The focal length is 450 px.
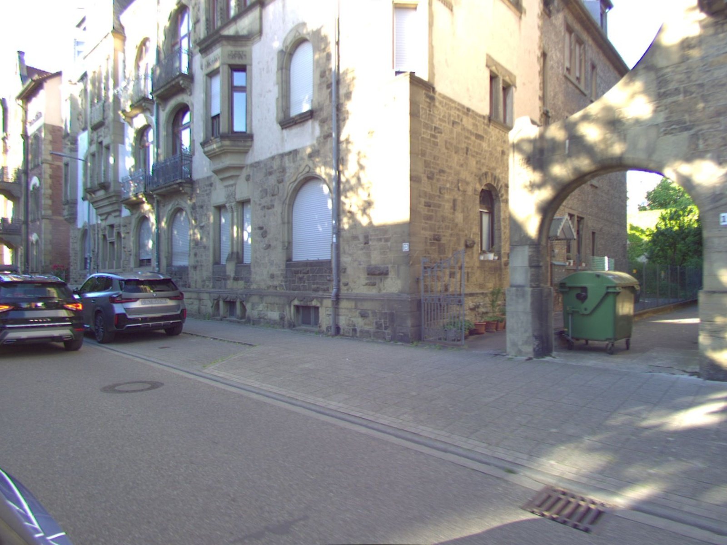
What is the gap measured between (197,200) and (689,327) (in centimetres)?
1522

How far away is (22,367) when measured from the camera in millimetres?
7954

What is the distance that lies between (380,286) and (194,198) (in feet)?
29.8

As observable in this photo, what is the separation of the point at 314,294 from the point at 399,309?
2812 millimetres

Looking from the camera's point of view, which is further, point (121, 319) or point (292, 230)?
point (292, 230)

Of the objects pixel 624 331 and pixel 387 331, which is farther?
pixel 387 331

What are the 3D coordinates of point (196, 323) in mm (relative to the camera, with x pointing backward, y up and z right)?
(-14900, -1599, -5405)

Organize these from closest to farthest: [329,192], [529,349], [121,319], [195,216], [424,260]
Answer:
[529,349] < [424,260] < [121,319] < [329,192] < [195,216]

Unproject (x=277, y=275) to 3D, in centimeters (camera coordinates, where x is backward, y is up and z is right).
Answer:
(-1257, -9, -236)

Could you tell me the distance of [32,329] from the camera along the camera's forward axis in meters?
8.25

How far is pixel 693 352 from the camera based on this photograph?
792cm

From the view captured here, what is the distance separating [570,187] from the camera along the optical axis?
7.29 meters

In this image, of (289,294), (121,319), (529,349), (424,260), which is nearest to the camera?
(529,349)

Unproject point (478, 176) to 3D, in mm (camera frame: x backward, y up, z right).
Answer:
(-11456, 2377, 2942)

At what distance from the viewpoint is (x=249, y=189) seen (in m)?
13.6

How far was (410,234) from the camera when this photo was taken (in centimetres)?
938

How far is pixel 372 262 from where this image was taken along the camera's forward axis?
33.1 ft

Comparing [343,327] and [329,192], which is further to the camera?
[329,192]

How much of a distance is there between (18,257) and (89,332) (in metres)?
33.3

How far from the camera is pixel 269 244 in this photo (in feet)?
42.0

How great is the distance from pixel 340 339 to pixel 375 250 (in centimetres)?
217

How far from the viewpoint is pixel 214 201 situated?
14982mm

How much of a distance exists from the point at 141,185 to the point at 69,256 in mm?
16312
